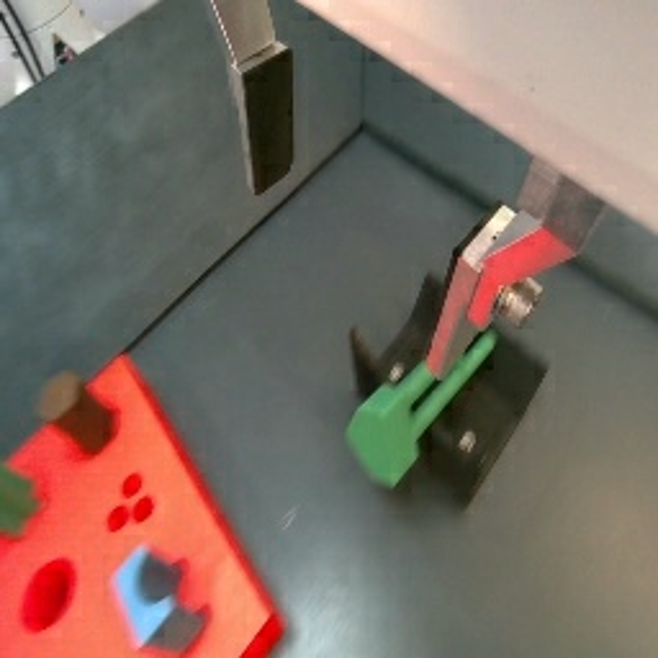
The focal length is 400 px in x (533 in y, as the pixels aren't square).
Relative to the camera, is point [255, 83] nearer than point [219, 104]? yes
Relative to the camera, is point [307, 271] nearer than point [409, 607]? no
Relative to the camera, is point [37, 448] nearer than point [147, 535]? no
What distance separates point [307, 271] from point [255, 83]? 0.333 m
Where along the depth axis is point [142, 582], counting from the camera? 0.236 m
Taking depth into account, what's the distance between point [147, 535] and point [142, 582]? 0.063 m
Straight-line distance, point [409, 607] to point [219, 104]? 0.428 m
